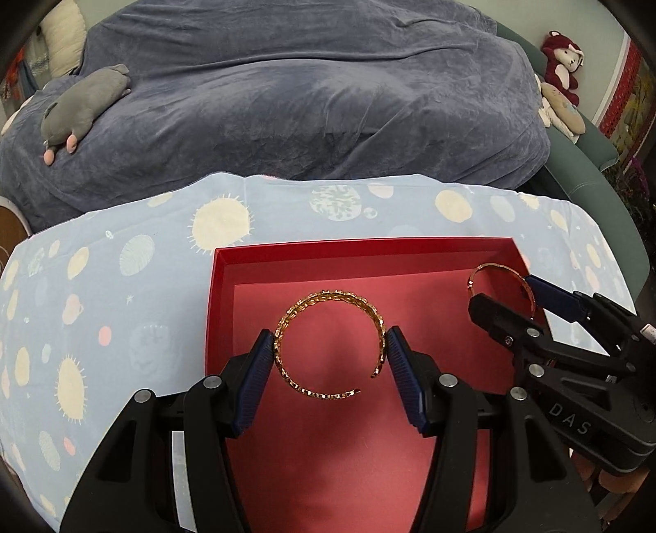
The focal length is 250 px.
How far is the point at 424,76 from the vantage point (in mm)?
692

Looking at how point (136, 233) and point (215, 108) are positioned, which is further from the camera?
point (215, 108)

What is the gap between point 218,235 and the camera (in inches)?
8.51

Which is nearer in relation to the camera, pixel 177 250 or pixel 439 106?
pixel 177 250

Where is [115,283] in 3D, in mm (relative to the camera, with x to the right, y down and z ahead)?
(-206, 17, 179)

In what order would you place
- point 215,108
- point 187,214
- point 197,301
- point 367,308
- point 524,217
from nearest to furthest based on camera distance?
point 367,308, point 197,301, point 187,214, point 524,217, point 215,108

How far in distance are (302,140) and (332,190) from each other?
0.42 m

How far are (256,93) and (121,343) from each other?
2.027 feet

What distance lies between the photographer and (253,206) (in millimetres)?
238

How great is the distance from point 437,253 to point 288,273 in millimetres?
117

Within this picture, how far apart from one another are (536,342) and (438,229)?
0.18 m

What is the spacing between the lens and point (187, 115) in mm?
483

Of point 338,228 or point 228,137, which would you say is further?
point 228,137

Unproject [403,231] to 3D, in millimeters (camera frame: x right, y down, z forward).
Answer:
(74, -34, 239)

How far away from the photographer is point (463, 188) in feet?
0.93

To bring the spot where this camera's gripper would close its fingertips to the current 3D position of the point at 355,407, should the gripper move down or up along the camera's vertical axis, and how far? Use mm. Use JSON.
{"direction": "down", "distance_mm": 61}

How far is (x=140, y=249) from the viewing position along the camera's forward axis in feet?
0.66

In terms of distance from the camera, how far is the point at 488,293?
0.673 feet

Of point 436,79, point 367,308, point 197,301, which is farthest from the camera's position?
point 436,79

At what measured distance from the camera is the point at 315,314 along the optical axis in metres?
0.18

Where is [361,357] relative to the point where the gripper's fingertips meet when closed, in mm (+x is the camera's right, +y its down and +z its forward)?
(24, 30, 40)

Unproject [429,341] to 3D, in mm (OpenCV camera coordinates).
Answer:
(79, 58, 180)

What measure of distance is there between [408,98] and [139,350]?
80.1 cm

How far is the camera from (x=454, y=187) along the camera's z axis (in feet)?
0.91

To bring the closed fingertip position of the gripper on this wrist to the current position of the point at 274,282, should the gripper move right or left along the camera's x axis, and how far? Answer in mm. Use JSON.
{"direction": "left", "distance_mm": 42}

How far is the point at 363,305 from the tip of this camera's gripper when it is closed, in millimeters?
24
